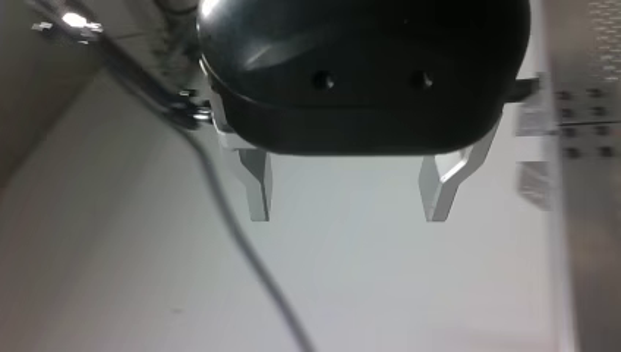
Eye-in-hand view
how far is it pixel (574, 251) to pixel (558, 113)
Give it in feet. Format: JSON -> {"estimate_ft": 0.6}
how far is it pixel (593, 184) to pixel (289, 204)
Give it in feet. Format: JSON -> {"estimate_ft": 3.0}
how far is it pixel (175, 84) to pixel (5, 247)
Give it in feet. Format: JSON -> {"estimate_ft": 3.2}
Please report the distance between the lens and pixel (147, 151). Give it in feet. Format: JSON -> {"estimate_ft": 5.6}
which one is more distant pixel (175, 84) or pixel (574, 251)
Format: JSON -> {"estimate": "pixel (175, 84)"}
